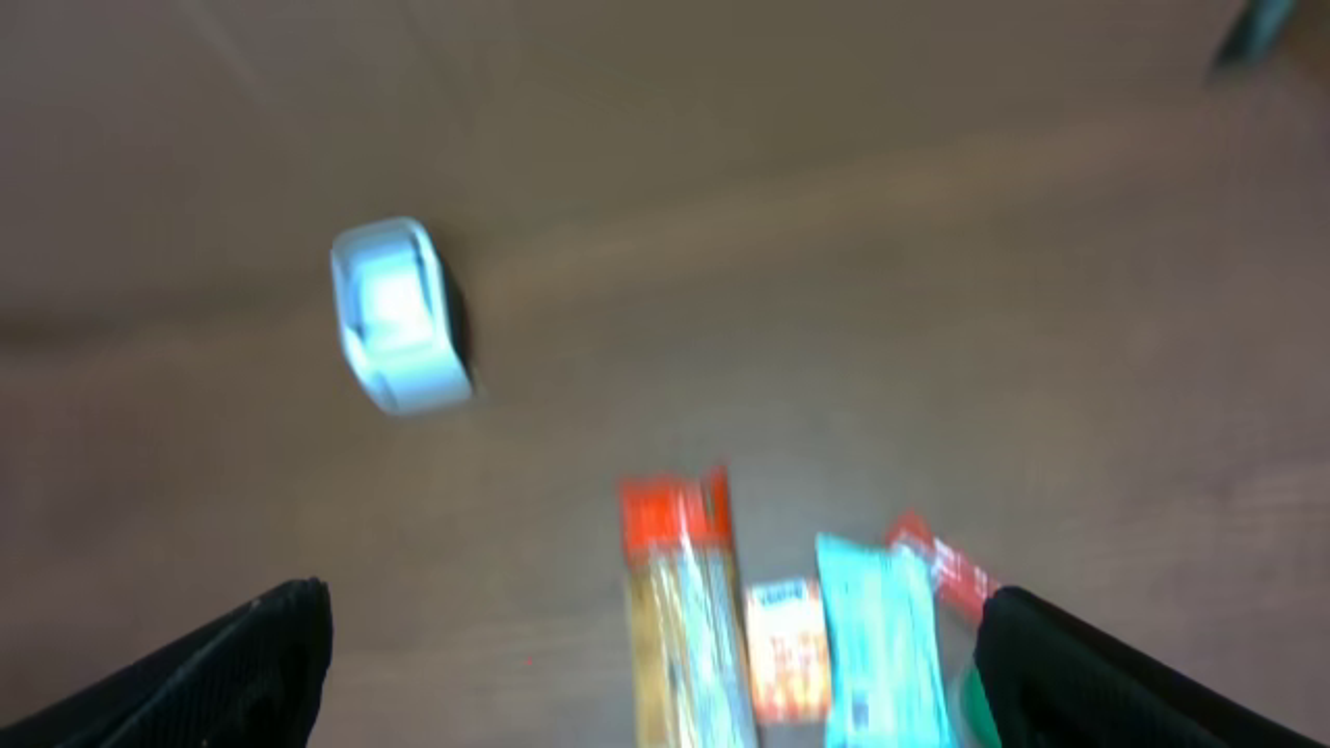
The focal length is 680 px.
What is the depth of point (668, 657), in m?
0.45
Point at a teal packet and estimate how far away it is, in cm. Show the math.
Position in the image: (888, 697)
Edges: (830, 644), (936, 638)
Size in pixels = √((936 - 830)² + (644 - 638)²) = 106 px
Physical size ≈ 6.6 cm
Distance from the camera = focal length · physical size / size in pixels = 680 · 6.6 / 106 = 42.3 cm
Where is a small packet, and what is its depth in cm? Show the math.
Position in the image: (782, 605)
Edges: (748, 654), (825, 647)
Size in pixels = √((825 - 748)² + (654 - 647)²) = 77 px
Physical size ≈ 5.0 cm
Distance from the camera = focal length · physical size / size in pixels = 680 · 5.0 / 77 = 44.2 cm
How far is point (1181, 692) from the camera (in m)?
0.06
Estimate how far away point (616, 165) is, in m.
0.61
